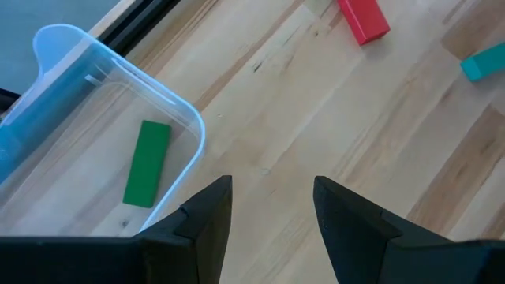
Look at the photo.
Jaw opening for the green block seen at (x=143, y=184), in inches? approx. 1 inch
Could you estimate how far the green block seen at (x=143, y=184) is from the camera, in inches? approx. 9 inches
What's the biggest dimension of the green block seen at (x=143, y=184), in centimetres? approx. 8 centimetres
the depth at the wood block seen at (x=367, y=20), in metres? approx. 0.26 metres
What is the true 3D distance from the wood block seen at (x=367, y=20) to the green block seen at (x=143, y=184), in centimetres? approx. 27 centimetres
